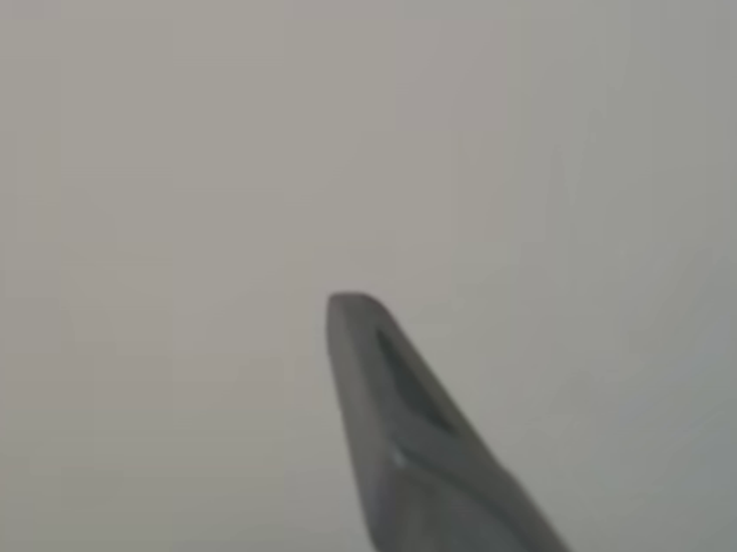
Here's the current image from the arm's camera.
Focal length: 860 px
i need the depth for the spot at pixel (420, 75)
I need it in centimeters. 45.5 centimeters
What's the distance to the spot at pixel (567, 107) from the camera position, in centimeters? 47.0 centimeters
So how far away from us is the spot at pixel (347, 276) in this picture, in centimeters? 48.7 centimeters
Give me the range from the camera to the spot at pixel (251, 115). I need it in centimeters. 45.3 centimeters
Give the depth of the spot at pixel (547, 20) relative to the camera. I need it in centimeters. 45.5 centimeters
How far apart are the spot at pixel (420, 75) and the spot at pixel (469, 33) in real space, point to point, in centimeters? 3.2 centimeters
